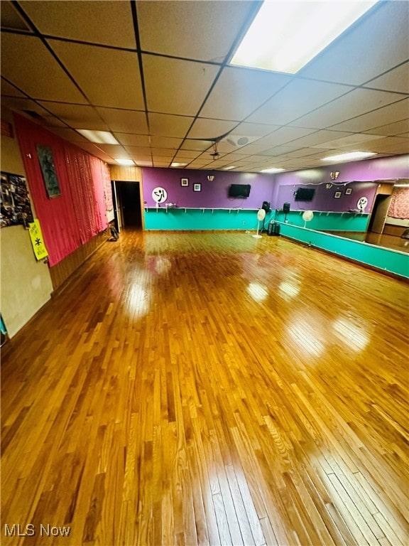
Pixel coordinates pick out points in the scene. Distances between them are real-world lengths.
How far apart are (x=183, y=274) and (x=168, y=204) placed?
5.13 meters

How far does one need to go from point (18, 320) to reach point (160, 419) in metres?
2.23

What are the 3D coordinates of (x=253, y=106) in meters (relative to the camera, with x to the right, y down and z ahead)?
(0.59, -1.97, 2.41)

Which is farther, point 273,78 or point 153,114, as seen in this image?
point 153,114

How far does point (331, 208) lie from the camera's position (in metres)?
6.84

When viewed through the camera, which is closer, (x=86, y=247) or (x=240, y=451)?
(x=240, y=451)

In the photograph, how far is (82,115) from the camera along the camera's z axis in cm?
282

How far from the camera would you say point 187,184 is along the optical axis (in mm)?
8617

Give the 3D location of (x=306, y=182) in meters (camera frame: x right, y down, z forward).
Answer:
(3.85, -3.42, 7.66)

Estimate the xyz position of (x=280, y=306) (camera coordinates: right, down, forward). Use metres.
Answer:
(1.26, 0.55, 3.37)

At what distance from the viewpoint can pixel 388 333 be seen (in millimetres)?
2783

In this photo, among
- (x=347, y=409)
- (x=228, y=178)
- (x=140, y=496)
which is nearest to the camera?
(x=140, y=496)

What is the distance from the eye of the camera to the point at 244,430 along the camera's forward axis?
157 centimetres

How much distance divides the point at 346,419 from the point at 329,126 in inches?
145

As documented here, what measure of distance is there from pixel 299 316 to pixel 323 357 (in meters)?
0.83

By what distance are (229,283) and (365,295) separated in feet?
8.52

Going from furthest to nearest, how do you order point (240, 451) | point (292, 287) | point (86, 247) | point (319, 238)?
point (319, 238) > point (86, 247) > point (292, 287) > point (240, 451)

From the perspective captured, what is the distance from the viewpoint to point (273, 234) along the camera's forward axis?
949cm

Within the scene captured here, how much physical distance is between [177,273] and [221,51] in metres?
3.58

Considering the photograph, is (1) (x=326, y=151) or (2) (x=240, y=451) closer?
(2) (x=240, y=451)

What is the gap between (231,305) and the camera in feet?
11.0

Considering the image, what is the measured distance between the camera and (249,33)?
4.39 ft

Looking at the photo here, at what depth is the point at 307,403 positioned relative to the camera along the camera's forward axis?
70.7 inches
